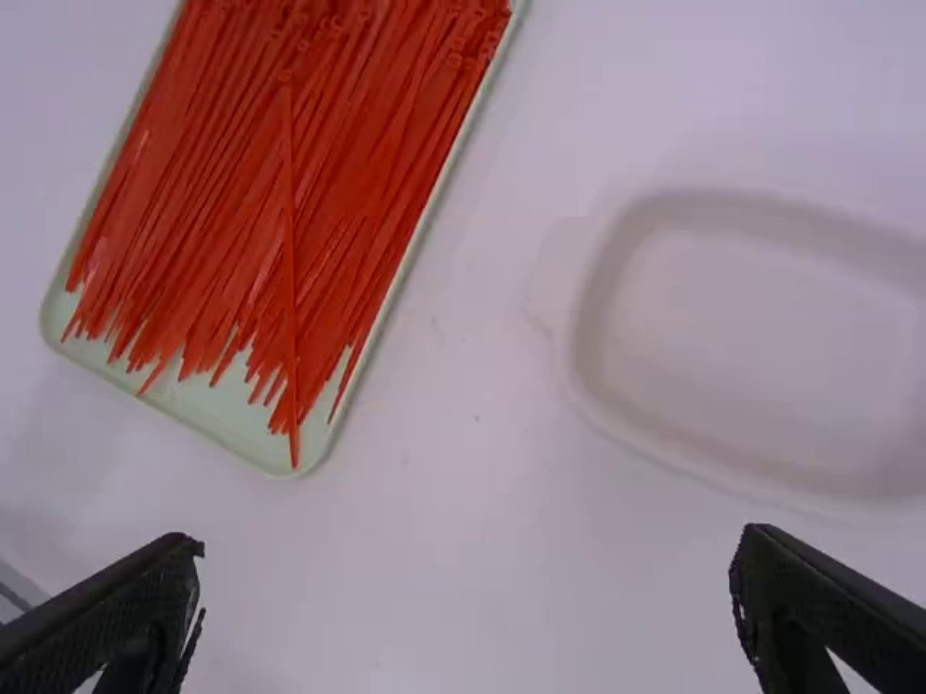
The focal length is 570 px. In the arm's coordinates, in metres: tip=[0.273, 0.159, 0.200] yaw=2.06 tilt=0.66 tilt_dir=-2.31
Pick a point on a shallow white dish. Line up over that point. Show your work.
Shallow white dish: pixel (741, 331)
Going straight down, the gripper lands at: (577, 480)
Offset right in the picture: about 0.091 m
Offset up in the picture: about 0.080 m
Picture right, in the arm's axes = (cos(yaw), sin(yaw)) = (cos(2.06), sin(2.06)) = (-0.470, 0.883)
Picture up, in the arm's axes = (-sin(yaw), cos(yaw)) = (-0.883, -0.470)
Move = offset right * picture right + offset up * picture up = 0.091 * (-0.470, 0.883) + 0.080 * (-0.883, -0.470) = (-0.113, 0.043) m
Goal = tip + move = (0.273, 0.159) + (-0.113, 0.043) = (0.160, 0.202) m
Length of the move = sqrt((-0.113)^2 + 0.043^2) = 0.121 m
Lined up to begin with (within 0.02 m)? 0.121 >= 0.02, so no
